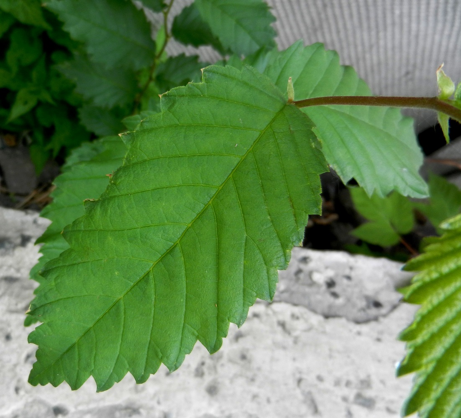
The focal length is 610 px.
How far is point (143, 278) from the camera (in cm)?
18.0
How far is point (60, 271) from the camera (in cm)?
17.9
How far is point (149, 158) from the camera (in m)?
0.185
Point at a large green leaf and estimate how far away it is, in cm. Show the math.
Location: (181, 232)
Opposite edges: (57, 384), (285, 101)
Size in the image = sqrt((285 - 57)**2 + (384 - 101)**2) = 363 px
Actual size ~ 11.0 cm
Depth = focal length * actual size / size in the image = 610 * 11.0 / 363 = 18.5 cm
